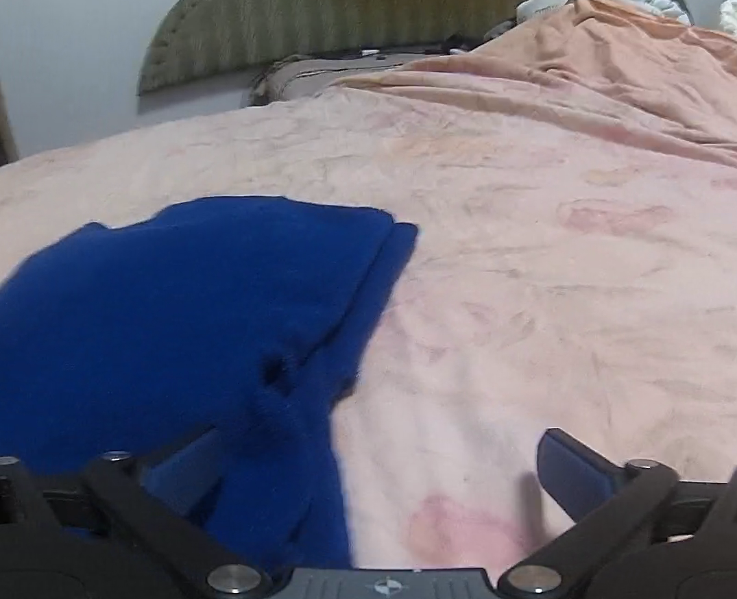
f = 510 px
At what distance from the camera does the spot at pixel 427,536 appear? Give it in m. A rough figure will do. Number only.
0.15

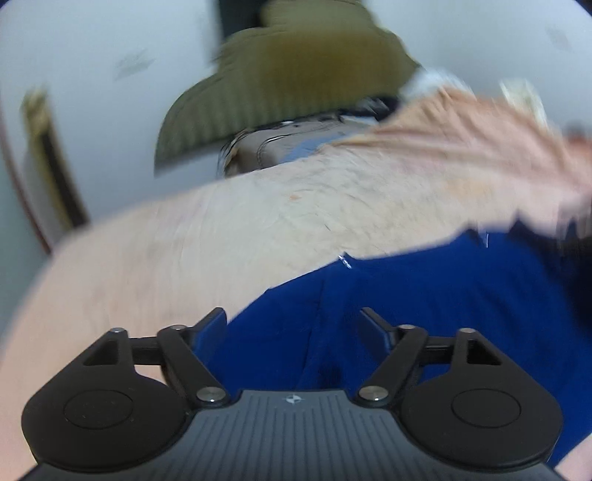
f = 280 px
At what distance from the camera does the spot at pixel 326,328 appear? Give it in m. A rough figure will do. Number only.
0.23

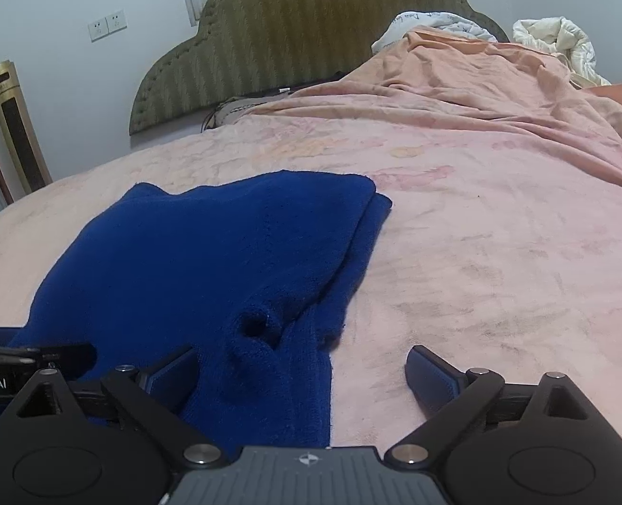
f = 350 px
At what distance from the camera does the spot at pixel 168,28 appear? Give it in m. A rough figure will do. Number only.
1.20

